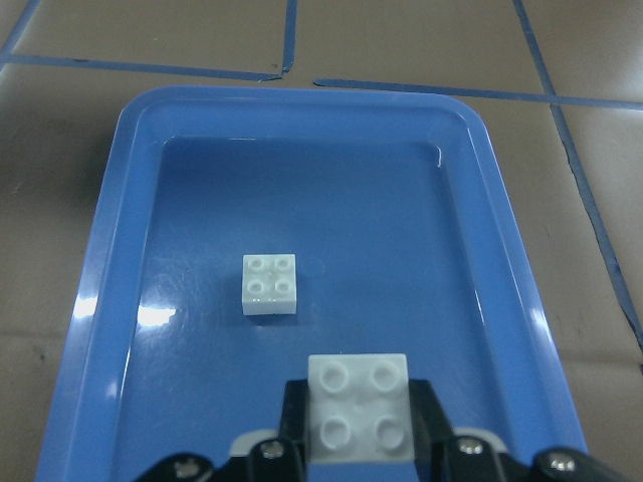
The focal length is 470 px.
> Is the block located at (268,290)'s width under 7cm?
Yes.
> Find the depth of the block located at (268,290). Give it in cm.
27.5cm.
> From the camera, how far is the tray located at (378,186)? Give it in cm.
34.7cm.
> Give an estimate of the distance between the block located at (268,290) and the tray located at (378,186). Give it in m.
0.124m.
